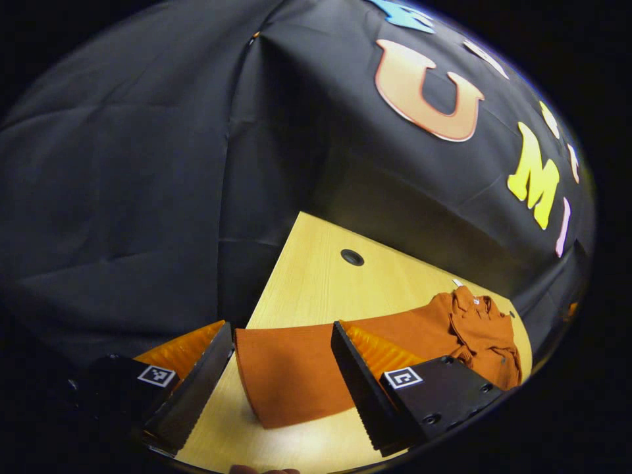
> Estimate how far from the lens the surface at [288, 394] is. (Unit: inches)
about 5.4 in
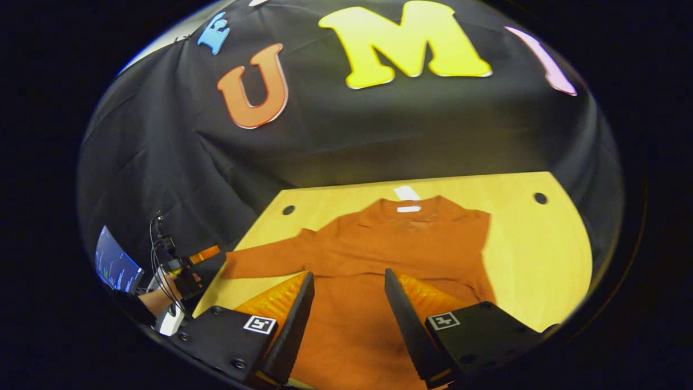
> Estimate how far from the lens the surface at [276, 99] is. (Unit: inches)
about 18.4 in
